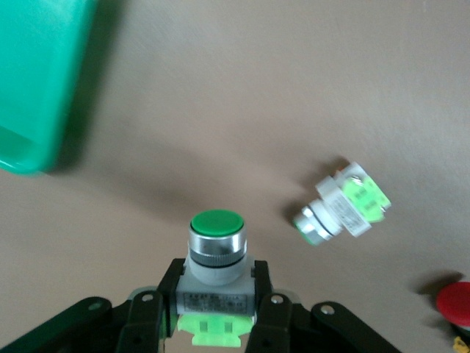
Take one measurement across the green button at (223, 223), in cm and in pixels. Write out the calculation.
Physical span ≈ 2.5 cm
Edge pixels: (191, 223), (243, 223)
Apparent span = 243 − 191 = 52 px
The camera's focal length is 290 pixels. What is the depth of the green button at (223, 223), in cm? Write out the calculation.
Distance from the camera = focal length × physical span / apparent span = 290 × 2.5 / 52 = 13.9 cm
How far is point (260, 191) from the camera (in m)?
0.228
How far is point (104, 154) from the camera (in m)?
0.229
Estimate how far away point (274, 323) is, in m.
0.098
